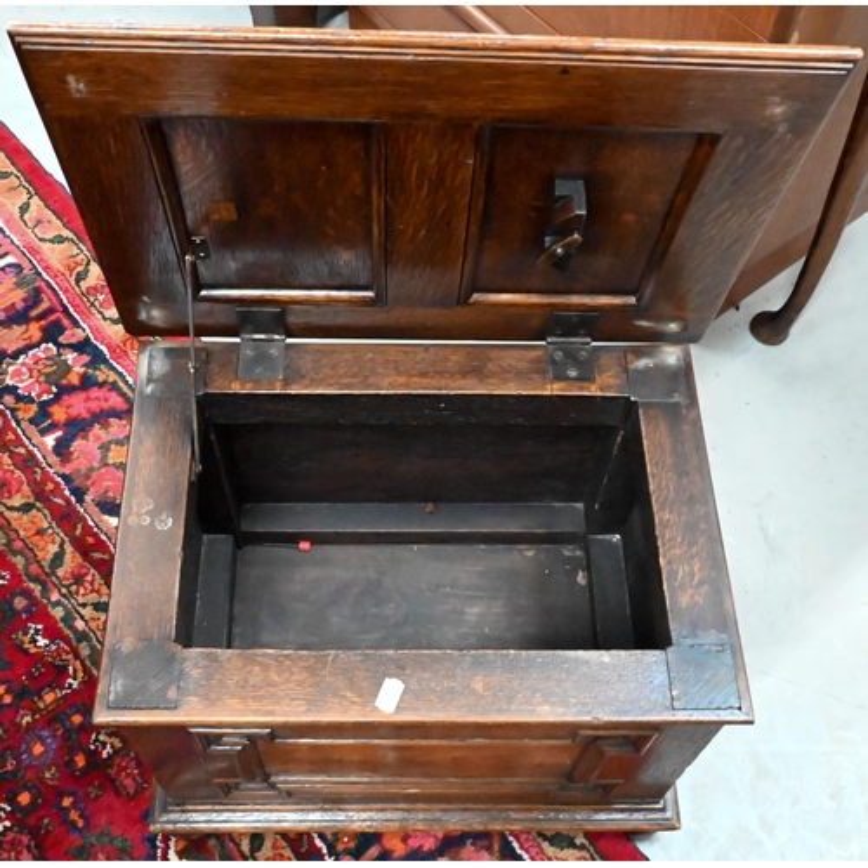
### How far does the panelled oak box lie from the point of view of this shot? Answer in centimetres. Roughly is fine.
around 140cm

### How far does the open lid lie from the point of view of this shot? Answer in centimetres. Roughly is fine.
around 120cm

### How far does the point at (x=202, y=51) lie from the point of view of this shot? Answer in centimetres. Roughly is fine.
around 109cm

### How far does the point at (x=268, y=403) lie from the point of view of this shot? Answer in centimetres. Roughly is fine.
around 137cm

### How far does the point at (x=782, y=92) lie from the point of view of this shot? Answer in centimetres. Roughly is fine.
around 113cm

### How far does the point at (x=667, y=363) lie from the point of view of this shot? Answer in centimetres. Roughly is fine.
around 139cm

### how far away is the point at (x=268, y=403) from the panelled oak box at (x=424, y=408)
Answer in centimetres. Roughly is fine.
around 15cm

